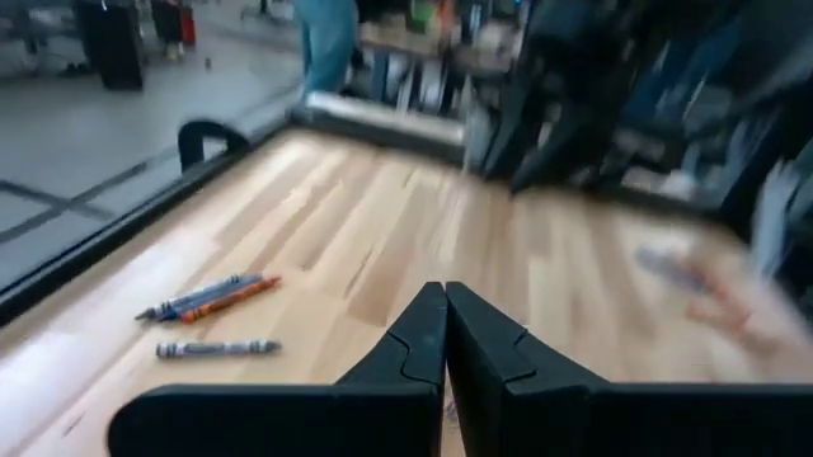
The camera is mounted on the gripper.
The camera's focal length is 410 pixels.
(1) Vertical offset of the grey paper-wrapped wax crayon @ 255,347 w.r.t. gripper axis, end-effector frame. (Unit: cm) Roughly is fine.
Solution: Estimate: 14 cm down.
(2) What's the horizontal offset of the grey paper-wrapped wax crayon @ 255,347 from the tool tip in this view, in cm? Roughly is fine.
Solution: Just about 13 cm to the left.
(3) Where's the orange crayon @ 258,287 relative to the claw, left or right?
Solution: Should be left.
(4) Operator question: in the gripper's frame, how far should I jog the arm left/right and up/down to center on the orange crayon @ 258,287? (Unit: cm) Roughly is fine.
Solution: It's 15 cm to the left and 12 cm down.
